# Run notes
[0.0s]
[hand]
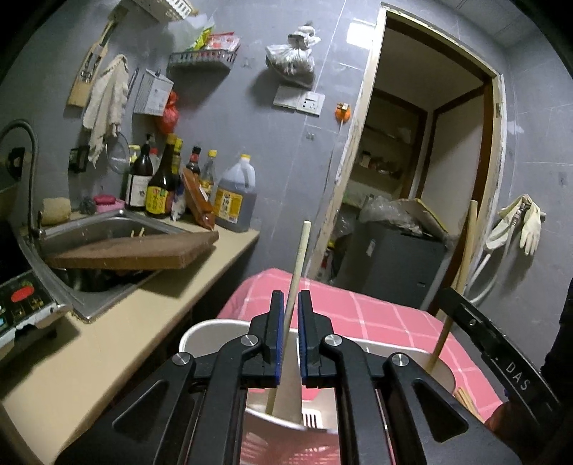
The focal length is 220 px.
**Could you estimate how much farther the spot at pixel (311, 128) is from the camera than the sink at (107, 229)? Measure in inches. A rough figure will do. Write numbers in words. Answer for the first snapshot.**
Eight inches.

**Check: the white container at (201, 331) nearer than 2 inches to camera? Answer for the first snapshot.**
No.

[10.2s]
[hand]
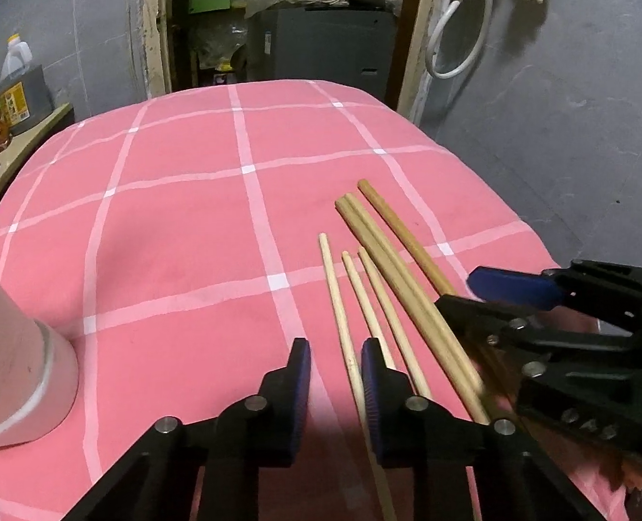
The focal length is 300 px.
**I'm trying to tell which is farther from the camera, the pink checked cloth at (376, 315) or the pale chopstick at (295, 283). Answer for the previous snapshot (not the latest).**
The pink checked cloth.

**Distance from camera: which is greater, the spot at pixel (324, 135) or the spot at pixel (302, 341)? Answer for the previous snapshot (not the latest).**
The spot at pixel (324, 135).

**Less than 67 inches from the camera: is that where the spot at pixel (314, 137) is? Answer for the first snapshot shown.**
Yes.

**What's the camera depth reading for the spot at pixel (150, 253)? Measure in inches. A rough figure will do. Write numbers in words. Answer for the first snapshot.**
Eleven inches.

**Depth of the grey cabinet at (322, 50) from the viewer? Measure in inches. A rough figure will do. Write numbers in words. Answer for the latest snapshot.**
Thirty-five inches.

